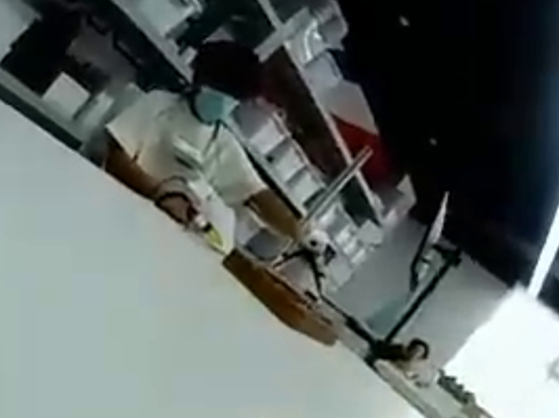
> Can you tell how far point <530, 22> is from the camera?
Approx. 7.1 feet
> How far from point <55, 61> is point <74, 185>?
Approx. 6.0 feet
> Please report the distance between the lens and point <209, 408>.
Approx. 0.9 feet
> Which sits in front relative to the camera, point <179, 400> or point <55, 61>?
Point <179, 400>
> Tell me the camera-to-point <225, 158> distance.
Approx. 5.2 feet
